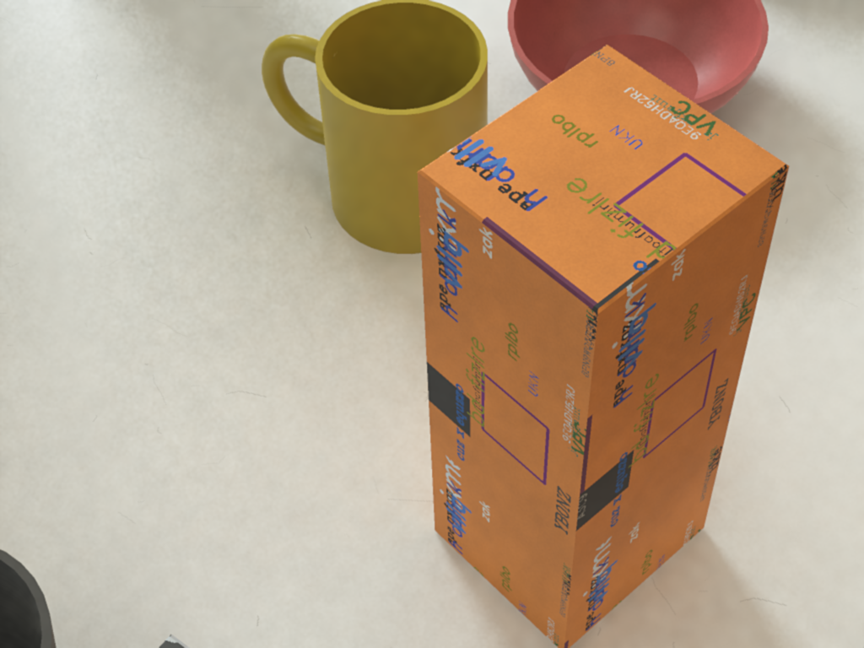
Between the box at column 587, row 332 and the mug at column 388, row 75, the one closer to the camera is the box.
In this photo, of the bowl at column 648, row 37 and the spot at column 706, row 267, the more distant one is the bowl at column 648, row 37.
Between the spot at column 682, row 500 and the spot at column 504, row 305, the nearer to the camera turns out to be the spot at column 504, row 305.
From the viewpoint of this photo, the spot at column 686, row 472 is 20.3in away.
